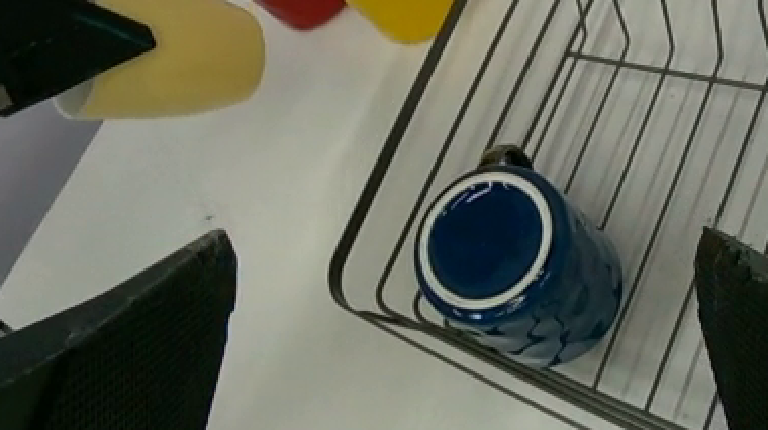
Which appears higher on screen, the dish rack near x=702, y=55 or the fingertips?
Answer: In the photo, the dish rack near x=702, y=55 appears higher than the fingertips.
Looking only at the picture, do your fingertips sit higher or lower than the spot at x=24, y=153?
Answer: The fingertips are lower in the picture.
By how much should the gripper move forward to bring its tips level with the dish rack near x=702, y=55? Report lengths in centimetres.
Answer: Roughly 27.6 centimetres.
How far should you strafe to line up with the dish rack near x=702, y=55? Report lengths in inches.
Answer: My estimate is 5.8 inches right.
